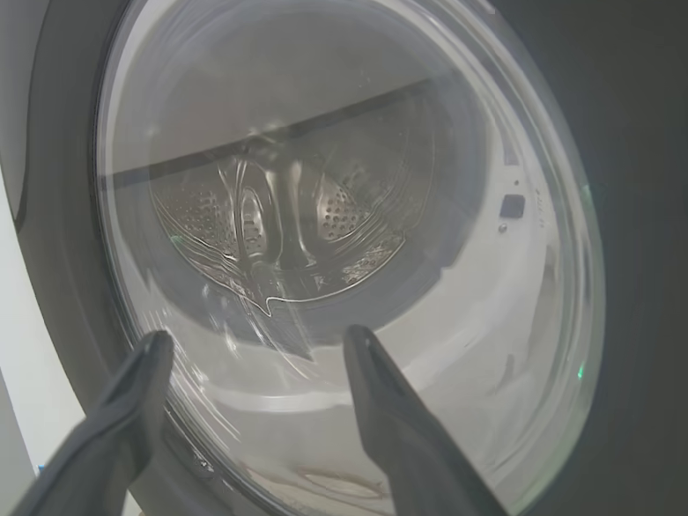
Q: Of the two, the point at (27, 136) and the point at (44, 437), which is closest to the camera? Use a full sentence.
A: The point at (27, 136) and the point at (44, 437) differ in depth, and the closer of them is the point at (27, 136).
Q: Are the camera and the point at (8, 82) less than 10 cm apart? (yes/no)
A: no
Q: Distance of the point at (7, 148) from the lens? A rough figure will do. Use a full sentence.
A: The point at (7, 148) lies at roughly 27 cm from the camera.
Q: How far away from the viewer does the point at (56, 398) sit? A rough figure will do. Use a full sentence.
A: From the lens, the point at (56, 398) is about 41 cm away.
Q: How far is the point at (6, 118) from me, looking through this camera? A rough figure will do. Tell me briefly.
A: The point at (6, 118) is at a depth of 27 cm.
